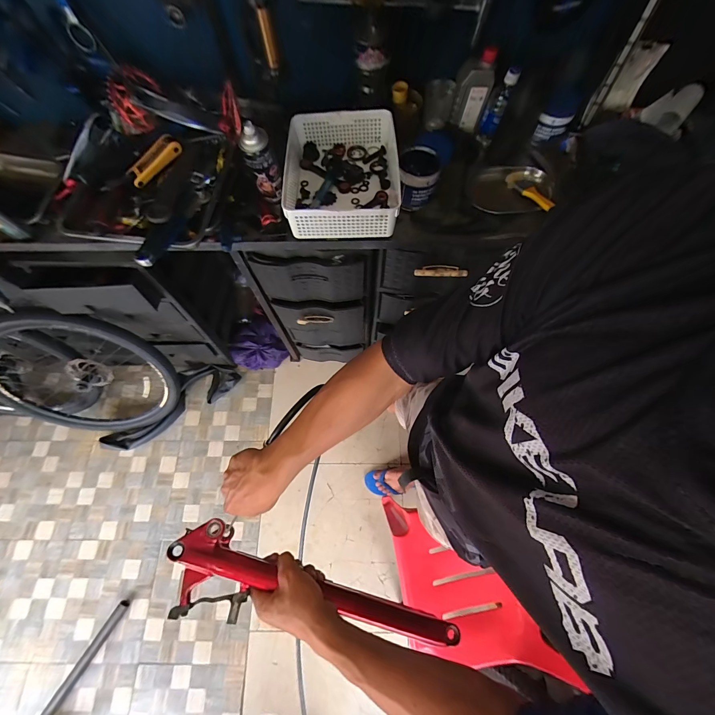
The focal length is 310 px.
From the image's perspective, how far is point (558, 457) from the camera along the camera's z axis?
227mm

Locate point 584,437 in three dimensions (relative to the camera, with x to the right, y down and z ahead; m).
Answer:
(0.151, 0.053, 0.207)

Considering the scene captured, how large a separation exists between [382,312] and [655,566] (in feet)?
3.21

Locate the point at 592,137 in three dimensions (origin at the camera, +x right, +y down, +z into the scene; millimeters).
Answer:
(560, -524, 742)

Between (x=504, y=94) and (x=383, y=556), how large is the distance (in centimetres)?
154.9

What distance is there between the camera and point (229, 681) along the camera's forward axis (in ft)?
3.81

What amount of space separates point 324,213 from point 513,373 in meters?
0.51

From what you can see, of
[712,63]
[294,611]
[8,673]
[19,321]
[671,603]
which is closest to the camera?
[671,603]

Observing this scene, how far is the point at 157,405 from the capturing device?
139.4 centimetres

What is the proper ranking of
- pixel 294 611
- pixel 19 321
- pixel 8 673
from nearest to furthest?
1. pixel 294 611
2. pixel 19 321
3. pixel 8 673

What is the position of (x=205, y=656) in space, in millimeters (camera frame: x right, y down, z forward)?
(-573, 1126, 1175)

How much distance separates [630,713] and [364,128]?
100.4 centimetres

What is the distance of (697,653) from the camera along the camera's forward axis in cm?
16.3

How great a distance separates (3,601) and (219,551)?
62.88 inches

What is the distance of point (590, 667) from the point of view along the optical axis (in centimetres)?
22.7

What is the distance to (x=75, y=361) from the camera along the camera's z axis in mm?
1189

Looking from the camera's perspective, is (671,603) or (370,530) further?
(370,530)

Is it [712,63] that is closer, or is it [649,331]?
[649,331]

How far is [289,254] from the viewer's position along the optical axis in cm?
77.8

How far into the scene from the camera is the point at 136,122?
696mm

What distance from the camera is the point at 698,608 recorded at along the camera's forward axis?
0.16m

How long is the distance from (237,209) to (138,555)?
1.42 m

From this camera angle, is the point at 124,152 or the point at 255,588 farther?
the point at 124,152
